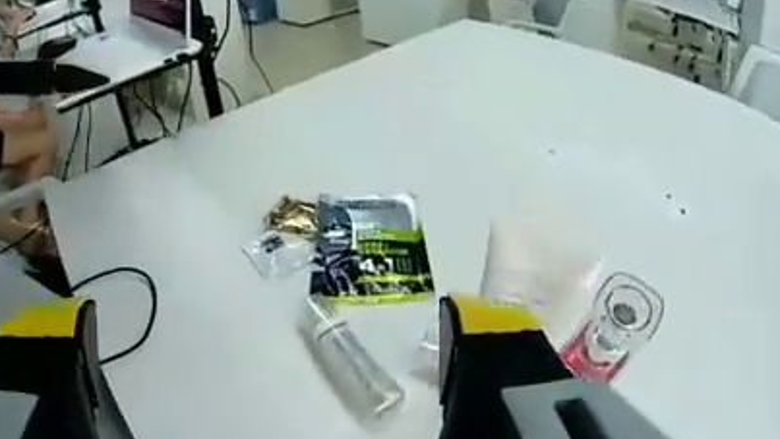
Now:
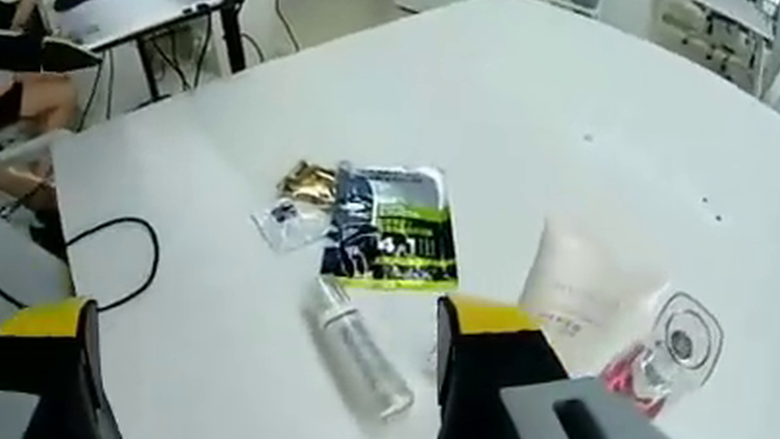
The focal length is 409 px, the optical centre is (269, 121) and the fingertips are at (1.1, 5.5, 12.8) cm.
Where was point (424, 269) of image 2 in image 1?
[403, 284]
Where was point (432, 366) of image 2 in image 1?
[428, 367]
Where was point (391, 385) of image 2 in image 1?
[382, 385]
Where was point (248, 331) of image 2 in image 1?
[249, 351]
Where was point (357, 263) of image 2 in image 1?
[341, 284]
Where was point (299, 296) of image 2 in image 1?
[292, 316]
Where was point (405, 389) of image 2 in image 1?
[395, 387]
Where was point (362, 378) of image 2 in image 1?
[357, 380]
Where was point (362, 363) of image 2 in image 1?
[354, 367]
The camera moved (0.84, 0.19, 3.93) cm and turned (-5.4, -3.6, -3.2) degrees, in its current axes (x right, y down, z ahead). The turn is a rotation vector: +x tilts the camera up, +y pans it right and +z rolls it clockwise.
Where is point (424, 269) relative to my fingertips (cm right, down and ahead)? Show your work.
Match in image 1: (403, 284)
Lens distortion: too large to triangulate
Estimated depth ≈ 31.1 cm
Right of the camera ≈ 13.2 cm
Down from the camera ≈ 12.6 cm
From the fingertips = (right, down, depth) - fingertips = (13.2, 12.6, 31.1) - (1.1, 5.5, 12.8) = (12.1, 7.1, 18.3) cm
Between the fingers? no
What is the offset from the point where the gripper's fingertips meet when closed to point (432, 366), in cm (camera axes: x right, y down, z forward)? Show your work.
Match in image 1: (428, 367)
Lens distortion: too large to triangulate
Estimated depth ≈ 23.5 cm
Right of the camera ≈ 11.6 cm
Down from the camera ≈ 17.5 cm
From the fingertips = (right, down, depth) - fingertips = (11.6, 17.5, 23.5) - (1.1, 5.5, 12.8) = (10.5, 12.0, 10.7) cm
Between the fingers? no
